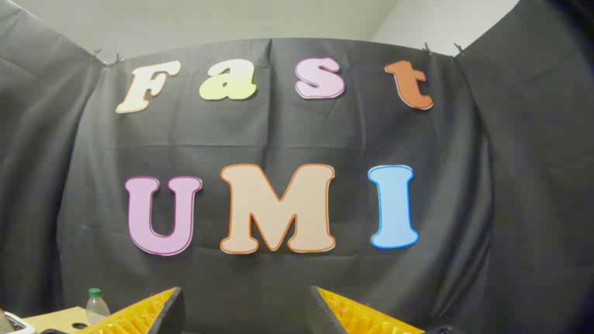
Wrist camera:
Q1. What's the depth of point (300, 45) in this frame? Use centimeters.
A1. 103.5 centimeters

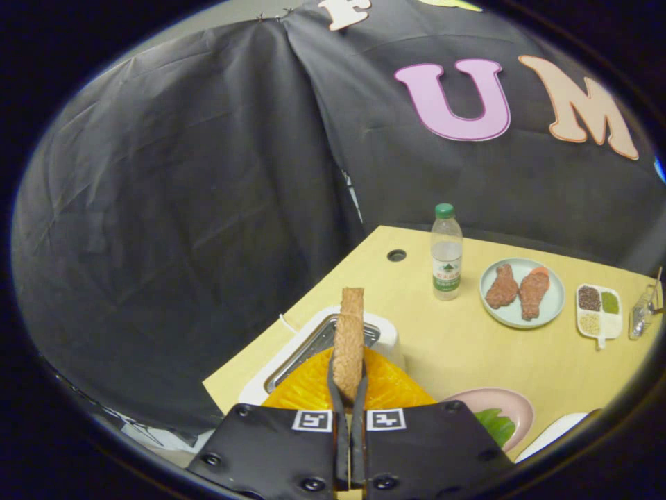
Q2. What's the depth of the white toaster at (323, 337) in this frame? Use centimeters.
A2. 26.6 centimeters

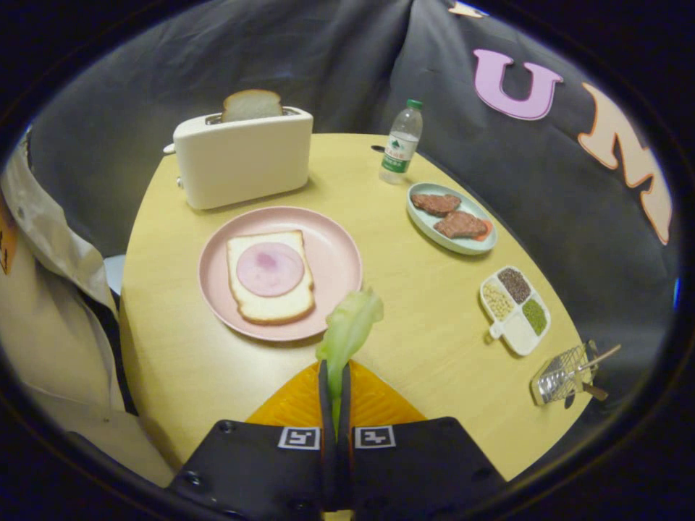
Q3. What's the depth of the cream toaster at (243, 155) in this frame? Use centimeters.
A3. 28.8 centimeters

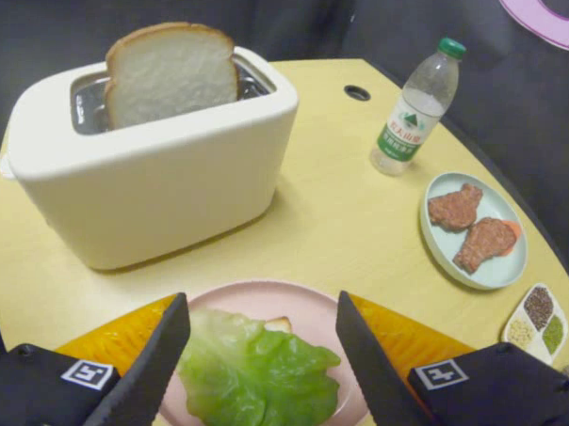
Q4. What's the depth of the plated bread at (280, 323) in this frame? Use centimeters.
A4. 25.4 centimeters

